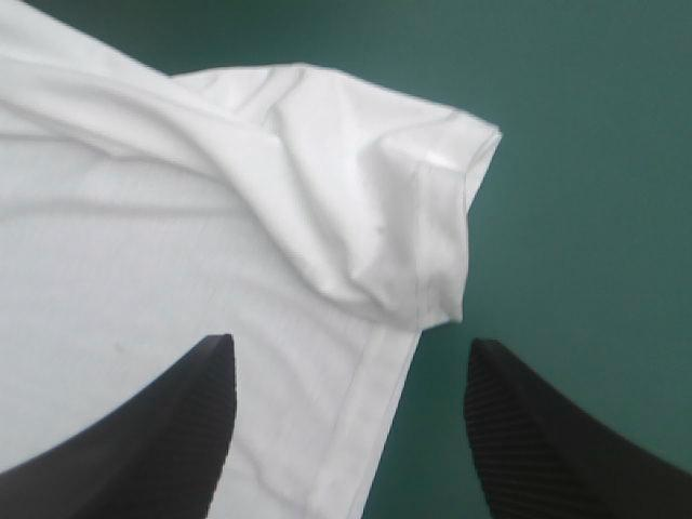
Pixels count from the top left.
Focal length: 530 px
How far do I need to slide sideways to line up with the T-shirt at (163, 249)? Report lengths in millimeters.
101 millimeters left
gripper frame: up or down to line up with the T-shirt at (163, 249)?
down
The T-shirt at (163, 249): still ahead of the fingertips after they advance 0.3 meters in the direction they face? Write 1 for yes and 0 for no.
0
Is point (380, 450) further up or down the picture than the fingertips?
down
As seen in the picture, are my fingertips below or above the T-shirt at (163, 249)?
below
